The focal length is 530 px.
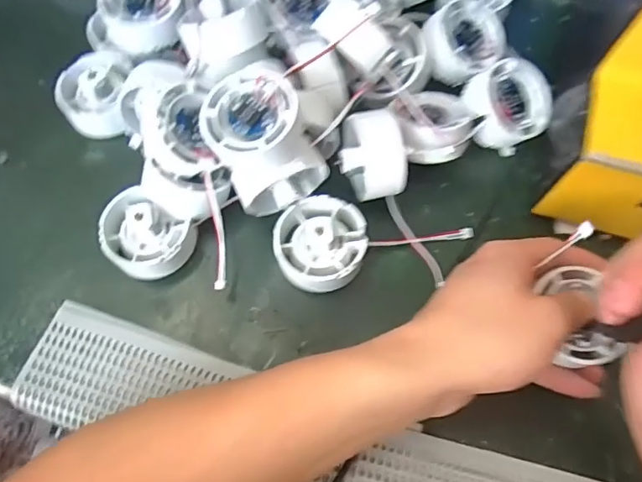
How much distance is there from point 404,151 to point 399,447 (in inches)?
6.58

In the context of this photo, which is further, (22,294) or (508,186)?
(508,186)

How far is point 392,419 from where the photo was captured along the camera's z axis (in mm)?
245

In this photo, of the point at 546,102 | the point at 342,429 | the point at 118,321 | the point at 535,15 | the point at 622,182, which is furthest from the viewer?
the point at 535,15

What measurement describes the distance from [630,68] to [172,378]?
0.994ft

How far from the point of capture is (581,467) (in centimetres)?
29.3

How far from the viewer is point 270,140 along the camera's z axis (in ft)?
0.935

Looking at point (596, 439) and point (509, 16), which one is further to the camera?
point (509, 16)

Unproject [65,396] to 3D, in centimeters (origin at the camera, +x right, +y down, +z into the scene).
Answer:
(-14.6, 8.9, 30.4)

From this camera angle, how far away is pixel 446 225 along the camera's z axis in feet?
1.135

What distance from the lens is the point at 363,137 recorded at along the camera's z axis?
12.29 inches

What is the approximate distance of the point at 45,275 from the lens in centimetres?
33.9

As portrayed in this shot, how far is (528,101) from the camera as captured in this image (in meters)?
0.362

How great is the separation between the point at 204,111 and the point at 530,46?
276mm

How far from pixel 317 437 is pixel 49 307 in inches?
7.65

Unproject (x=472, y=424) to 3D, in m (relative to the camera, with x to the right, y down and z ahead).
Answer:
(0.086, 0.104, 0.303)

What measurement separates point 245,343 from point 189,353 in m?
0.034

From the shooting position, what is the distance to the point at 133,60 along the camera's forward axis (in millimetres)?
375

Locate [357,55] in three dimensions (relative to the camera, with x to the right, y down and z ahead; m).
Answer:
(0.022, -0.112, 0.321)

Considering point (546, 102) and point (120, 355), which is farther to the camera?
point (546, 102)

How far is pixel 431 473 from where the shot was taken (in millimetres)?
287

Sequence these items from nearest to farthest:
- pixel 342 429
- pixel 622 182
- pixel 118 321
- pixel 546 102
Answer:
pixel 342 429
pixel 622 182
pixel 118 321
pixel 546 102
